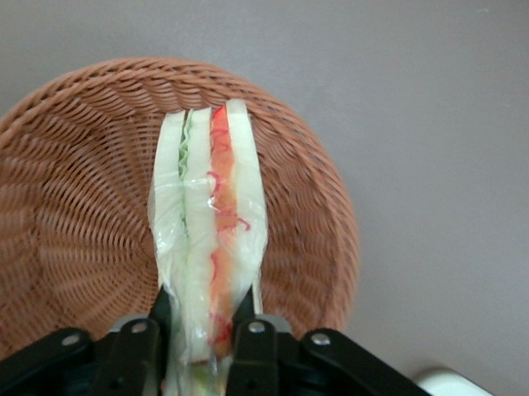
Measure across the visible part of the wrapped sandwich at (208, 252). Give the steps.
Physical size ≈ 4.1 cm
Edges: (156, 256), (265, 249)
Size in pixels = √((265 - 156)² + (256 - 249)²) = 109 px
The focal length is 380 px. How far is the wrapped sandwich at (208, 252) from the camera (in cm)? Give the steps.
Distance = focal length · physical size / size in pixels = 380 · 4.1 / 109 = 14.3 cm
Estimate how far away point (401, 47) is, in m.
0.305
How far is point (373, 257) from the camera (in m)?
0.333
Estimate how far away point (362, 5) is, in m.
0.300
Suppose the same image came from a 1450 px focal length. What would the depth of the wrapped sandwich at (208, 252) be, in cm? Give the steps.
Distance = focal length · physical size / size in pixels = 1450 · 4.1 / 109 = 54.5 cm
